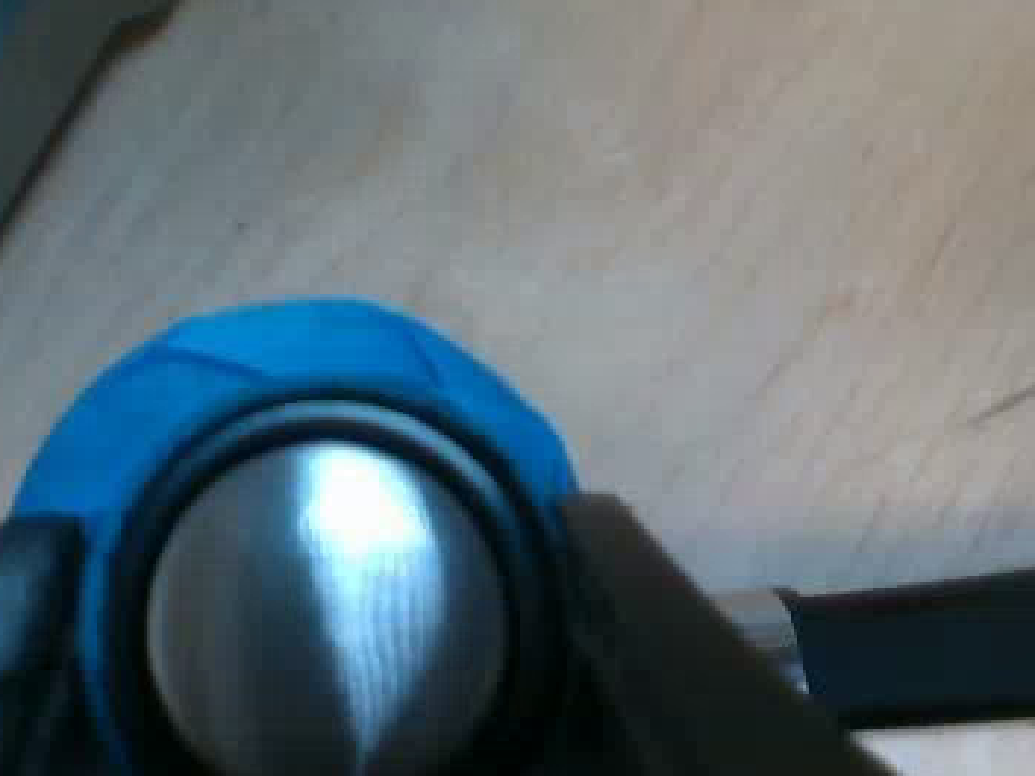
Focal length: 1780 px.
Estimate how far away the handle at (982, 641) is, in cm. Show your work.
Physical size ≈ 2.0 cm
Opposite edges: (979, 581), (988, 719)
Size in pixels = sqrt((988 - 979)^2 + (719 - 581)^2) = 138 px
Distance from the camera = focal length * physical size / size in pixels = 1780 * 2.0 / 138 = 25.8 cm
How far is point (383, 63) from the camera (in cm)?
33.6
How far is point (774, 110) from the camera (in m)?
0.33
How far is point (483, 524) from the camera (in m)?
0.09
